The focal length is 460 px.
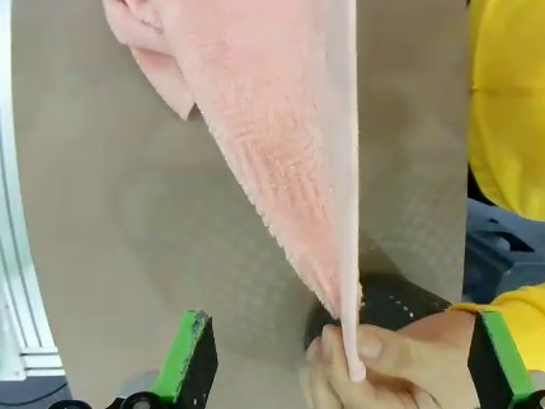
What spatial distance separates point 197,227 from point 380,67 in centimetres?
30.7

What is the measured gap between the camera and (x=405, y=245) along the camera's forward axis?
61.5cm

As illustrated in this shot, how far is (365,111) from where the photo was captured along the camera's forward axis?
22.34 inches

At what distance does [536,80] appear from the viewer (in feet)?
1.484

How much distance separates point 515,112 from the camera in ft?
1.652

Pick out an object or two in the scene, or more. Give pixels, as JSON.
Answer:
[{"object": "towel", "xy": [289, 80]}]

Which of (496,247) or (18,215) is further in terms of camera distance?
(496,247)

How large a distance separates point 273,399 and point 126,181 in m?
0.374

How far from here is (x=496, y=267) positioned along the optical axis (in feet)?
4.006

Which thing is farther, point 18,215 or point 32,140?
point 18,215

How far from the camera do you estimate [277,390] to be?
63.7cm

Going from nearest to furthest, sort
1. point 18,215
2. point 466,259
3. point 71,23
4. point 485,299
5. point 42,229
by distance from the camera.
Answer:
point 71,23, point 42,229, point 18,215, point 485,299, point 466,259

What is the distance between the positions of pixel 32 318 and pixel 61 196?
1.008ft

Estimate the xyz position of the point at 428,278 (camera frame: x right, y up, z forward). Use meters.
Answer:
(0.225, -0.109, 0.633)

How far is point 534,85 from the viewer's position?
1.504 ft

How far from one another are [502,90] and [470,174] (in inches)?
7.62

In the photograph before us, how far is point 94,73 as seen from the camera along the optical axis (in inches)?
20.03

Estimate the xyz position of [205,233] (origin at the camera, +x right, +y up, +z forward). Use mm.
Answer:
(-85, -36, 571)
